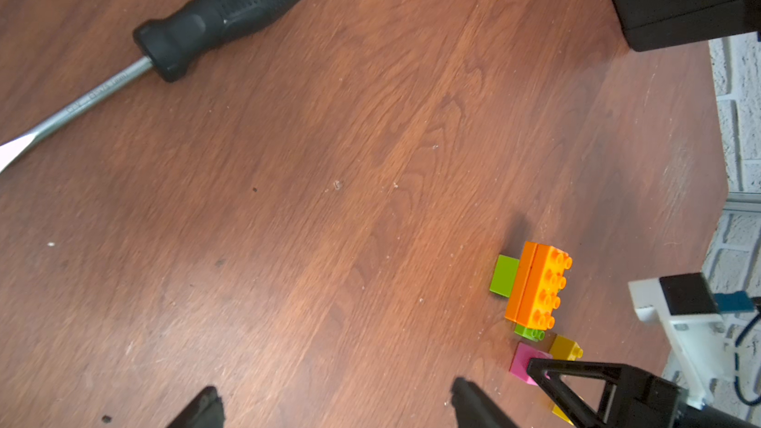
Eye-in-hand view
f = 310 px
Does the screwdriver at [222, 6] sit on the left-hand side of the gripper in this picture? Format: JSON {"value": true}
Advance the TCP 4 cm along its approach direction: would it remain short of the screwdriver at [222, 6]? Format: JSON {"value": true}
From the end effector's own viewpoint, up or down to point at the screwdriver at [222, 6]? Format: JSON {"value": "up"}
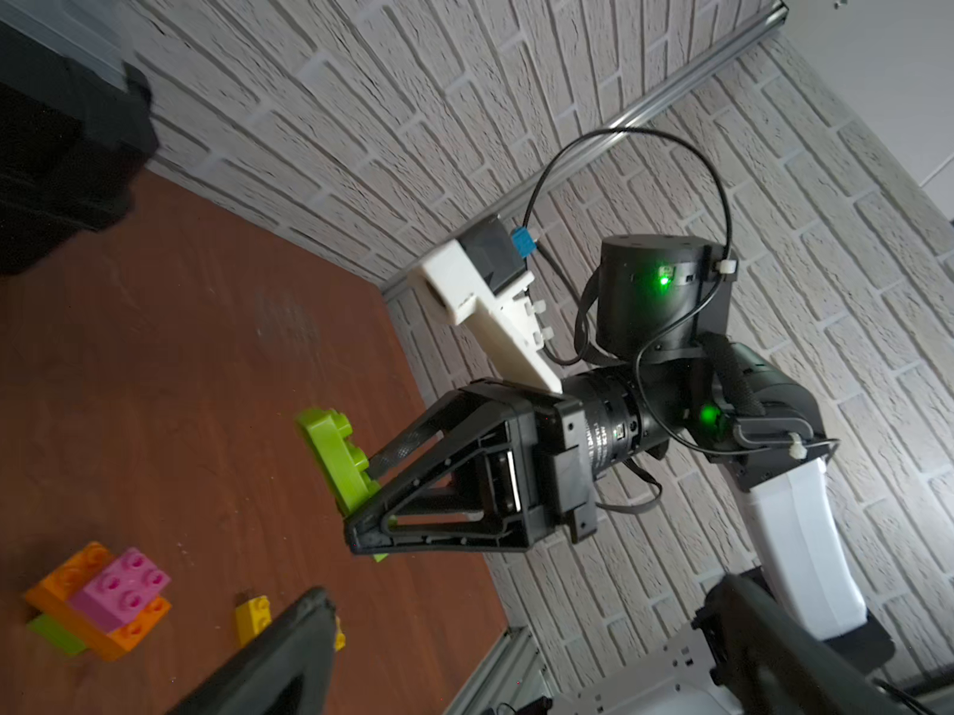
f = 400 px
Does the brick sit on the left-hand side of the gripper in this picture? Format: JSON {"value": true}
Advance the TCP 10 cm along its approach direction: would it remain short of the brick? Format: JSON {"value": false}
